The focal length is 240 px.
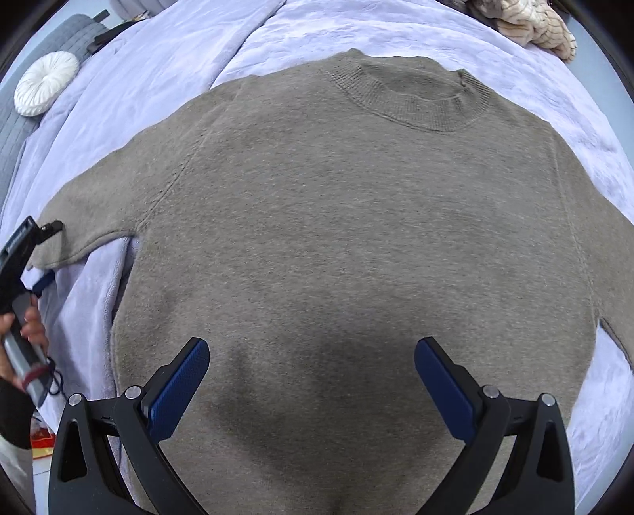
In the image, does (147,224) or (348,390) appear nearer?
(348,390)

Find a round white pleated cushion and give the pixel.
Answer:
[45,82]

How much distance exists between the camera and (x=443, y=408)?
0.07m

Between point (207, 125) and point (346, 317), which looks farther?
point (207, 125)

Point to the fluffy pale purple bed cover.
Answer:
(166, 52)

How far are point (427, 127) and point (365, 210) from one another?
3.58 inches

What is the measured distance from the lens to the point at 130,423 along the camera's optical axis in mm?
47

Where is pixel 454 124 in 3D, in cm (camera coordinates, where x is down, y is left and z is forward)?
(-11.5, -11.5, 14.3)

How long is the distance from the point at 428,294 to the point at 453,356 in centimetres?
4.3

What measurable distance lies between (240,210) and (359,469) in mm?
189

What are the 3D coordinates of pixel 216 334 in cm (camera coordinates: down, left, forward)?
(4.2, 6.1, 14.5)

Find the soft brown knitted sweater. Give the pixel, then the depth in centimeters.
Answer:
(356, 237), 14.0 centimeters

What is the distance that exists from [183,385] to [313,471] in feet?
0.35

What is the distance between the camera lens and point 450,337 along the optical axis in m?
0.12

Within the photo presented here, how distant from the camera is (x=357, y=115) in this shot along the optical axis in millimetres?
155

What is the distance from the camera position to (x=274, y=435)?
0.13 metres

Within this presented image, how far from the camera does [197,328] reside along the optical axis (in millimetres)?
148

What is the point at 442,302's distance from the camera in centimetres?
12.6

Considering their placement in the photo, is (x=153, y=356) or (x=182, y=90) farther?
(x=182, y=90)

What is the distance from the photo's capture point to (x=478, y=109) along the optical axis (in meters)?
0.14
